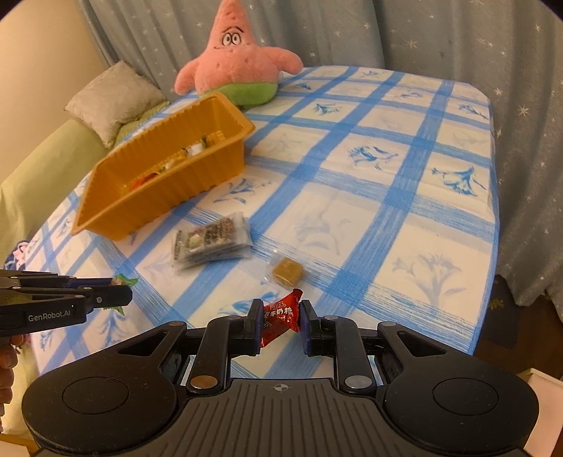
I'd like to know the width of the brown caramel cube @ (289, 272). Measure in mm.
approximately 24 millimeters
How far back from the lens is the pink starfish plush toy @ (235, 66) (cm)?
approximately 38.2 centimeters
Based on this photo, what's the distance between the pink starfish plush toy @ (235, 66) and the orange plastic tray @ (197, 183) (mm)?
approximately 245 millimeters
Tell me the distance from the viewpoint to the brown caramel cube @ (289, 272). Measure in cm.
approximately 21.2 centimeters
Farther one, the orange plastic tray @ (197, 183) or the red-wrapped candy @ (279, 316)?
the orange plastic tray
